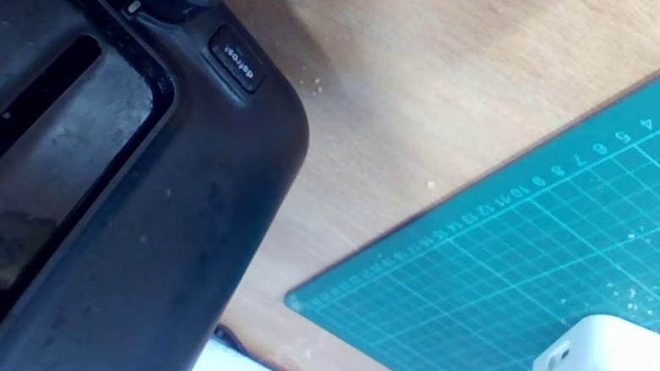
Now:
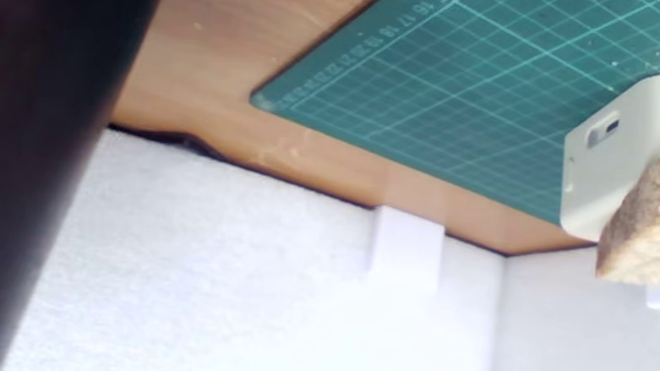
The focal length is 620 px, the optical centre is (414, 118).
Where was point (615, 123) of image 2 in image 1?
[567, 351]
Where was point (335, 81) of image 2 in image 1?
[355, 290]
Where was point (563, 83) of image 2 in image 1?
[527, 312]
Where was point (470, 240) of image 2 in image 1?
out of view
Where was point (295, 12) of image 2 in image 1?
[335, 234]
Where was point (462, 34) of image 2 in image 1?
[453, 264]
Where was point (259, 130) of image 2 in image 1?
[283, 328]
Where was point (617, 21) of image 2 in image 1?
[561, 268]
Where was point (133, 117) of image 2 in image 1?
hidden
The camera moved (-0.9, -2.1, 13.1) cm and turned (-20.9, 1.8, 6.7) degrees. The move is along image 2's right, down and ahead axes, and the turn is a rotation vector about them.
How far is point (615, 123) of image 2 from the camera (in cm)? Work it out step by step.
In image 1: (567, 351)
Lens distortion: small
Without the rotation = (567, 351) rotated by (20.9, -1.8, -6.7) degrees = (550, 98)
Parallax in x = 550 − 615 = -65 px
Pixels from centre = 550 − 414 = 136 px
Depth = (focal length × move right − pixels from centre × move ahead) / parallax = (620 × (-0.9) − 136 × 13.1) / (-65) = (-558 − 1781.6) / (-65) = -2339.6 / (-65) = 36.0 cm
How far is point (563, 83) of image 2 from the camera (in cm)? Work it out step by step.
In image 1: (527, 312)
Lens distortion: small
Without the rotation = (527, 312) rotated by (20.9, -1.8, -6.7) degrees = (511, 67)
Parallax in x = 511 − 563 = -52 px
Pixels from centre = 511 − 414 = 97 px
Depth = (focal length × move right − pixels from centre × move ahead) / parallax = (620 × (-0.9) − 97 × 13.1) / (-52) = (-558 − 1270.7) / (-52) = -1828.7 / (-52) = 35.2 cm
